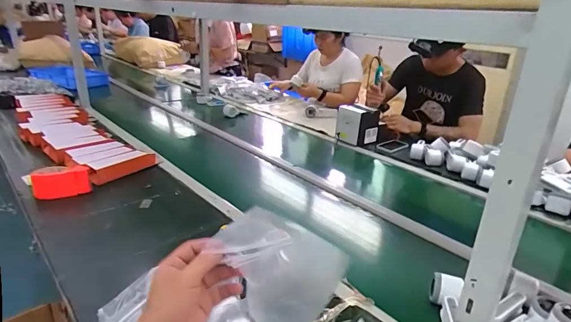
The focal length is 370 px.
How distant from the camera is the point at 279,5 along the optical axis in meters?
0.730

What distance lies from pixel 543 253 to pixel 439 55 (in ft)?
2.789

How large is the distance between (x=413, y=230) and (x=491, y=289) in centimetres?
50.5

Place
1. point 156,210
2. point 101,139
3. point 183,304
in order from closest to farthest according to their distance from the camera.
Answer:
point 183,304 < point 156,210 < point 101,139

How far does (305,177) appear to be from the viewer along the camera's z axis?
4.200ft

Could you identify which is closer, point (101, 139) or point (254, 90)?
point (101, 139)

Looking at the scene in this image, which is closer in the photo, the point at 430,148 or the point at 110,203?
the point at 110,203

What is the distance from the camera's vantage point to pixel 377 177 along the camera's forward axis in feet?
8.521

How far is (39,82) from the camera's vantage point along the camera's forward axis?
7.127 ft

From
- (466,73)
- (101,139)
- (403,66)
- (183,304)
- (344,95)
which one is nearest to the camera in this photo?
(183,304)

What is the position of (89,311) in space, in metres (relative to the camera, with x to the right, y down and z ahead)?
(-0.384, 0.295, 0.735)

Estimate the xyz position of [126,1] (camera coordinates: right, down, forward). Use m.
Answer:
(-0.534, -0.534, 1.256)

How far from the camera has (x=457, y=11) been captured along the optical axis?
48.6cm

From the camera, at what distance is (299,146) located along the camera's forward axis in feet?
6.336

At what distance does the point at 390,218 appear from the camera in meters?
1.052

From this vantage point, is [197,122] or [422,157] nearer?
[422,157]

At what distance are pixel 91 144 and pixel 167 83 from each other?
4.429ft

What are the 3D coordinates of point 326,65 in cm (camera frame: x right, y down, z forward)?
(23.9, -55.8, 218.9)

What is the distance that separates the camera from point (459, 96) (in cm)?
172.5

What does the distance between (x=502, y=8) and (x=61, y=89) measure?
2.345m

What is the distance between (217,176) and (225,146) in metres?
0.145

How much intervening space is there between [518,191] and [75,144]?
130.1 centimetres

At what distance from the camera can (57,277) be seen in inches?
30.36
